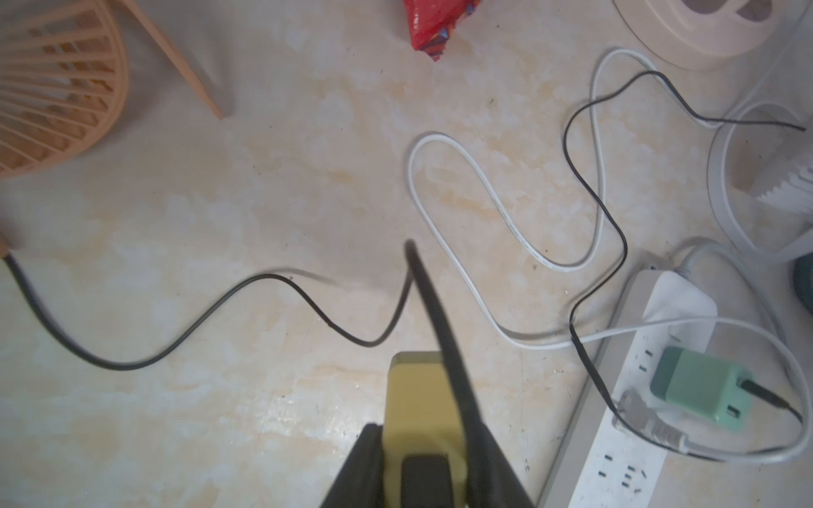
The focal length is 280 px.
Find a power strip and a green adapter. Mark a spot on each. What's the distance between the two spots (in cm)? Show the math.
Power strip: pixel (605, 471), depth ≈ 21.5 cm
Green adapter: pixel (695, 379), depth ≈ 19.8 cm
Gap across the image ≈ 8.8 cm
Depth gap = 21.5 - 19.8 = 1.7 cm
Total distance = √(gap across the image² + depth gap²) = √(8.8² + 1.7²) = 9.0 cm
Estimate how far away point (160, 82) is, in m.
0.171
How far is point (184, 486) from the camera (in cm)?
17.6
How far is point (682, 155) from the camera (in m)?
0.260
